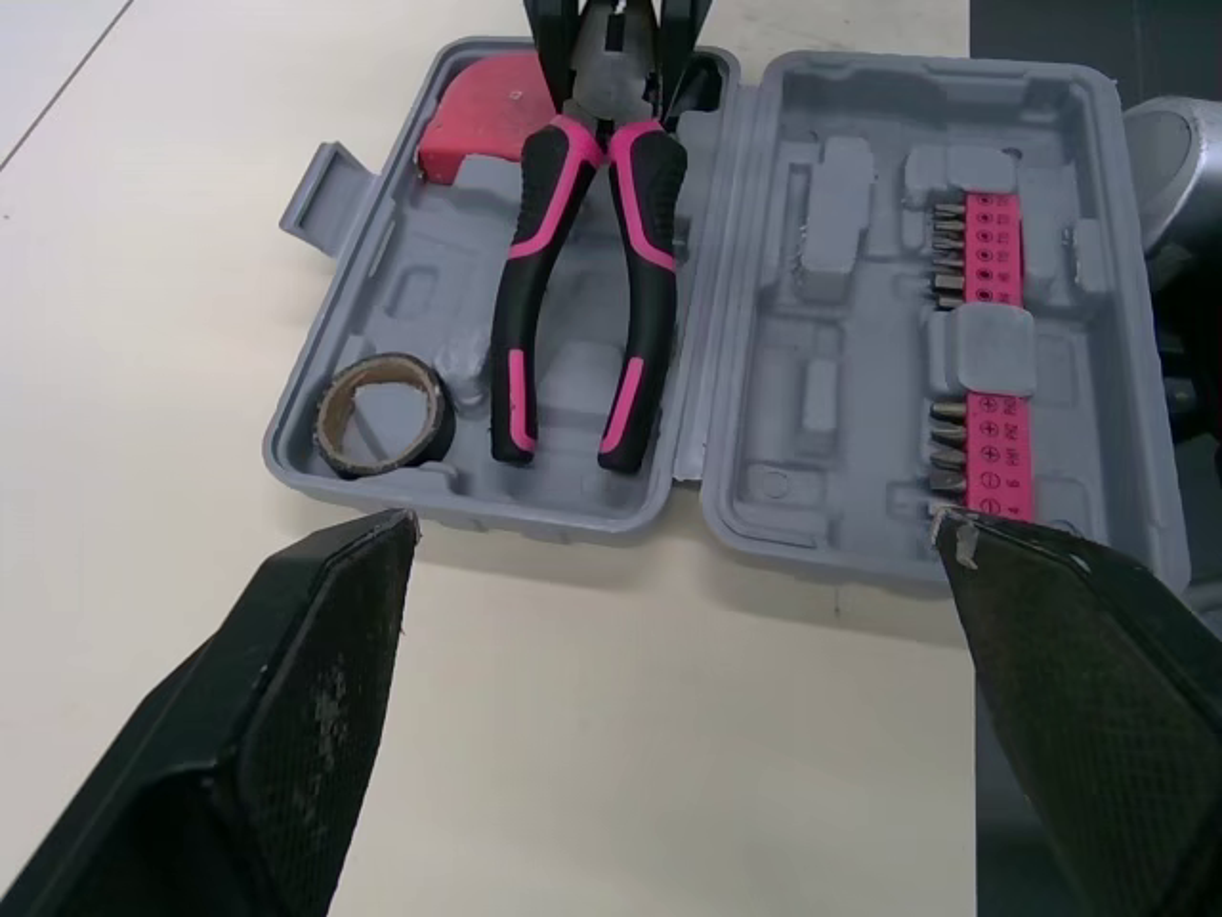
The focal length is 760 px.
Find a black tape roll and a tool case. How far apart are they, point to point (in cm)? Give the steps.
Black tape roll: at (384, 367), depth ≈ 23.0 cm
Tool case: at (812, 362), depth ≈ 22.1 cm
Offset across the image ≈ 12.8 cm
Depth offset = 23.0 - 22.1 = 0.9 cm
Total distance = sqrt(offset across the image^2 + depth offset^2) = sqrt(12.8^2 + 0.9^2) = 12.8 cm
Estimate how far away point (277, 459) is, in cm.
21.3
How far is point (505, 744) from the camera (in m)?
0.192
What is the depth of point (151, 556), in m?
0.227
